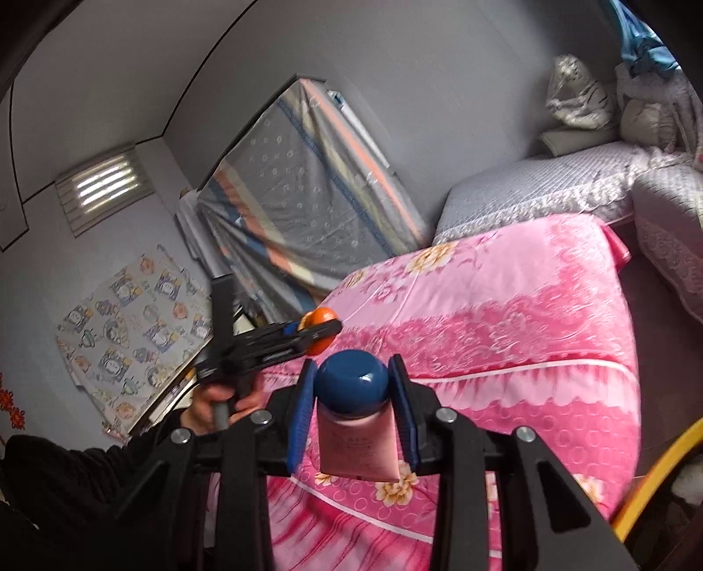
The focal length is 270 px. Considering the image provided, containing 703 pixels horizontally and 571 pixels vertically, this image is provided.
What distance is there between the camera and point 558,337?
0.753ft

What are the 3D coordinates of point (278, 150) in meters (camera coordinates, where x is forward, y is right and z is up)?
(1.574, -0.488, 0.986)

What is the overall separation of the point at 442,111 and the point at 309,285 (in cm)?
167.1

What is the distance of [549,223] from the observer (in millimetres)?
408

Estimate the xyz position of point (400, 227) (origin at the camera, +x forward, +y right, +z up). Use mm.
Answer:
(1603, 303, 433)

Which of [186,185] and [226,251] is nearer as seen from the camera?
[226,251]

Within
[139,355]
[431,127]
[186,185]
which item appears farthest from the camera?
[186,185]

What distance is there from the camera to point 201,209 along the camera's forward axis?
2169 mm

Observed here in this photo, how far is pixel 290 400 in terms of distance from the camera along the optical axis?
88 millimetres

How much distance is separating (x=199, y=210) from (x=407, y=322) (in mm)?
2595

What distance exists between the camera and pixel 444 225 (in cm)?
112.4

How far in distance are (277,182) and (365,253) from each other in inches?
31.58

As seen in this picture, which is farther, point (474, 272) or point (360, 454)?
point (474, 272)

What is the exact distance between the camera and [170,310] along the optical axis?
7.203ft

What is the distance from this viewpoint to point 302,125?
1.419 metres

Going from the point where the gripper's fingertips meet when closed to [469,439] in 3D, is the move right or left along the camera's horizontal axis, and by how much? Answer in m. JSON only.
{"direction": "right", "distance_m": 0.033}

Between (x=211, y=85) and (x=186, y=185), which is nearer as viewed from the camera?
(x=211, y=85)

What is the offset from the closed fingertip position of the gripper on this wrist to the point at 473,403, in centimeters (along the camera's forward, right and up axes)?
(11.7, 12.7, -7.4)

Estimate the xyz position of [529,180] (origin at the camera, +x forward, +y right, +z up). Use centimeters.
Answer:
(102.6, 87.5, 58.0)

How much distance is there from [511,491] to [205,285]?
9.926 ft

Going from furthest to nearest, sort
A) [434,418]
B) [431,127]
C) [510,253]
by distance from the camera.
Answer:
[431,127]
[510,253]
[434,418]

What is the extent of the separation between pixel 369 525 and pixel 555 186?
48.51 inches

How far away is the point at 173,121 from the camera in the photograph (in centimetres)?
223.3

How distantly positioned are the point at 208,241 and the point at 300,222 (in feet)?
4.003

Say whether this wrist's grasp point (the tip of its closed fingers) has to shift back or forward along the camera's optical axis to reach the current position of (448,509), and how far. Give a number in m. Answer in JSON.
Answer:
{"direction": "back", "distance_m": 0.085}

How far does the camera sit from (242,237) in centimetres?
215.3

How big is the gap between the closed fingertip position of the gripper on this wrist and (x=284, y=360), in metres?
0.160
